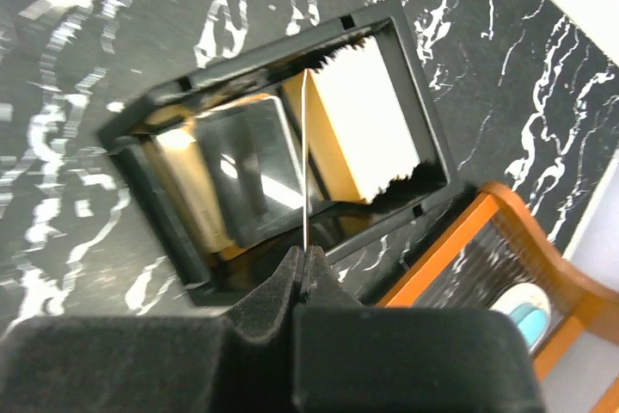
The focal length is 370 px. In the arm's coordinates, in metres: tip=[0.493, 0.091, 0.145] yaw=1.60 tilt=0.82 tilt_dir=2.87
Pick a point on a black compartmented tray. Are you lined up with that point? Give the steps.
Black compartmented tray: pixel (347, 225)
Where the gripper would land if it went straight down: (260, 219)
Gap right in the picture ≈ 0.047 m
Gap up in the picture ≈ 0.001 m
Picture right, in the arm's axes = (cos(yaw), sin(yaw)) = (cos(1.60), sin(1.60)) = (-0.029, 1.000)
Picture up, in the arm's axes = (-sin(yaw), cos(yaw)) = (-1.000, -0.029)
Move = gap right * picture right + gap up * picture up = 0.047 * (-0.029, 1.000) + 0.001 * (-1.000, -0.029) = (-0.002, 0.047) m
New position = tip + move = (0.493, 0.091) + (-0.002, 0.047) = (0.491, 0.138) m
Length of the move = sqrt((-0.002)^2 + 0.047^2) = 0.047 m
Lined up (within 0.02 m)? 0.047 >= 0.02, so no
